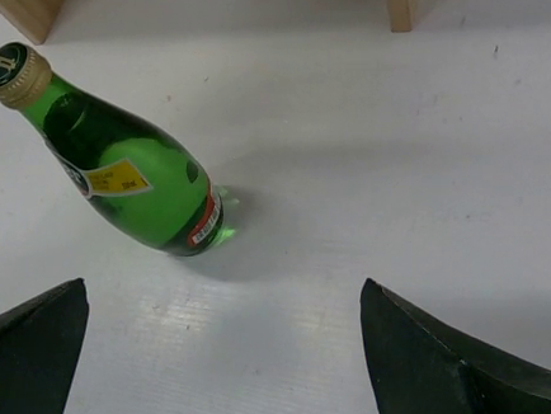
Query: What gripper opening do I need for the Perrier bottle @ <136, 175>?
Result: 4.8 centimetres
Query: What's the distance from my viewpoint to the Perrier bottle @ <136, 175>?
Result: 27.8 centimetres
